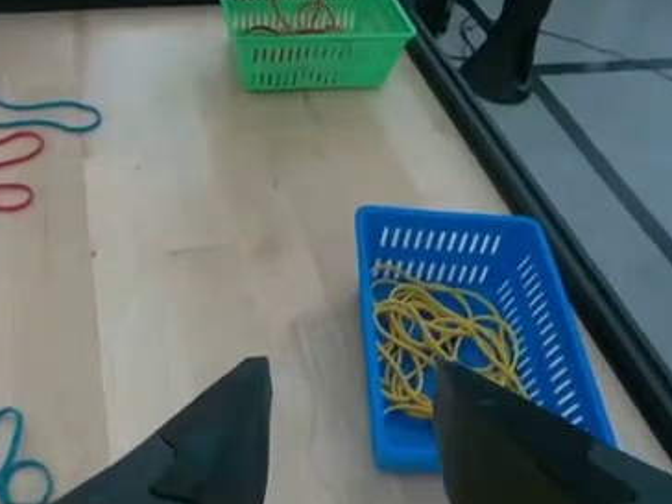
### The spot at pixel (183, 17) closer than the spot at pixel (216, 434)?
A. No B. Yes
A.

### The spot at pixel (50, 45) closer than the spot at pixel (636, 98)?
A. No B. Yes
B.

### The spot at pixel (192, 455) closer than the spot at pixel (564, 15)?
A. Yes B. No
A.

